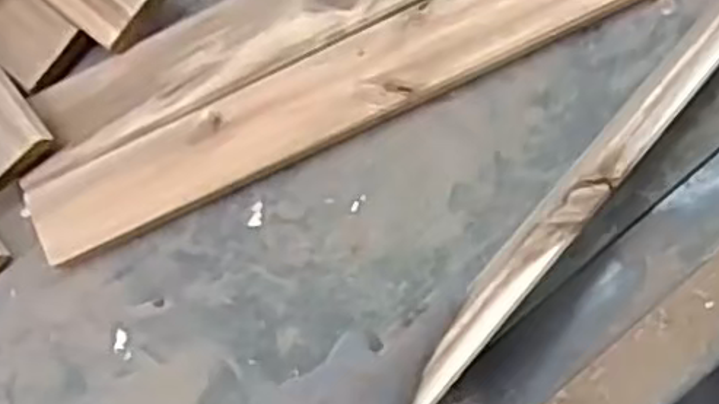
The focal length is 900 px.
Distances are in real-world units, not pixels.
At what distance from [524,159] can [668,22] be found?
11.5cm

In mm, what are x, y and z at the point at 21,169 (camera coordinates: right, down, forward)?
(-192, -18, 550)

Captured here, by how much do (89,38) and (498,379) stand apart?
310mm

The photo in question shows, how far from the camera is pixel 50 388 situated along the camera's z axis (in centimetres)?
55.0

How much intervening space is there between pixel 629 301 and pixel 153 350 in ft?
0.90

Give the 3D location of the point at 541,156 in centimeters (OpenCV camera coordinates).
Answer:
(10.5, -2.6, 51.0)

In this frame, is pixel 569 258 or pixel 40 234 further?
pixel 40 234

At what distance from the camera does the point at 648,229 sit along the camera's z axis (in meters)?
0.49

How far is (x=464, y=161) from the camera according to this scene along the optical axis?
517 millimetres

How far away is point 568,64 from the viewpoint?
0.52m

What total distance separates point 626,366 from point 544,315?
0.174 feet

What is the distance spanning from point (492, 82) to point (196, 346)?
230 millimetres

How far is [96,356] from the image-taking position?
0.55 meters

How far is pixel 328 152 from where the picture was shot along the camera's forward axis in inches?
21.06

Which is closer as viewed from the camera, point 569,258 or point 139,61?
point 569,258

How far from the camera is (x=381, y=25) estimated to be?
52.4 centimetres

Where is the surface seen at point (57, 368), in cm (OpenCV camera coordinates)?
(-17.3, 9.7, 55.1)

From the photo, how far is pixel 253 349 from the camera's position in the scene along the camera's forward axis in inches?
20.85

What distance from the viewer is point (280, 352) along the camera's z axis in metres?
0.53

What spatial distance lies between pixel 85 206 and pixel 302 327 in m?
0.14
